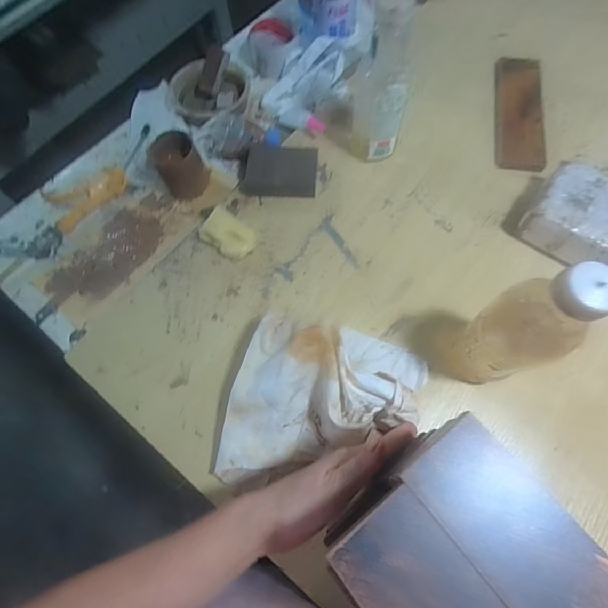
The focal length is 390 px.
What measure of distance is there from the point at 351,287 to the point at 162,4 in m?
1.393

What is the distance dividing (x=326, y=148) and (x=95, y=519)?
4.417ft

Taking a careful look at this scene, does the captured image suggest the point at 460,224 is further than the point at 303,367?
Yes

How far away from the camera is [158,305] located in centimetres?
49.1

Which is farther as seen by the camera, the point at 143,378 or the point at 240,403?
the point at 143,378

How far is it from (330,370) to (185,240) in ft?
0.924

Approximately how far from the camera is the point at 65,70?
3.617 feet

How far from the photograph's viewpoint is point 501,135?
568 millimetres

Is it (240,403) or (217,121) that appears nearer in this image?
(240,403)

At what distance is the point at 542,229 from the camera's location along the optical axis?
48.0 centimetres

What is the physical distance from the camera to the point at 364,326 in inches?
18.59

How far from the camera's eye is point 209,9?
4.889 ft

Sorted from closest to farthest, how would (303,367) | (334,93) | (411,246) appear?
(303,367), (411,246), (334,93)

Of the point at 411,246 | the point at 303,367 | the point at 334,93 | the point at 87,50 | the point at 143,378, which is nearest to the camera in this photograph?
the point at 303,367

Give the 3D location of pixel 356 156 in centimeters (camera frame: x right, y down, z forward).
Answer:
(7.7, -21.8, 57.7)

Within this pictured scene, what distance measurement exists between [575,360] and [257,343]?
366mm

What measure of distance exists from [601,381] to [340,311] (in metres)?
0.306

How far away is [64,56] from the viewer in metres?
1.061

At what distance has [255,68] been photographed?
25.77 inches

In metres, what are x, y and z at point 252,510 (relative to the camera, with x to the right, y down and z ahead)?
(-0.040, 0.158, 0.302)

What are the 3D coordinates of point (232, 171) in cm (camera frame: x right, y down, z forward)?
(-10.9, -20.2, 59.9)

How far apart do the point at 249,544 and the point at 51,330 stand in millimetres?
378

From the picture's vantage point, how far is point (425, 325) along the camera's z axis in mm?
474
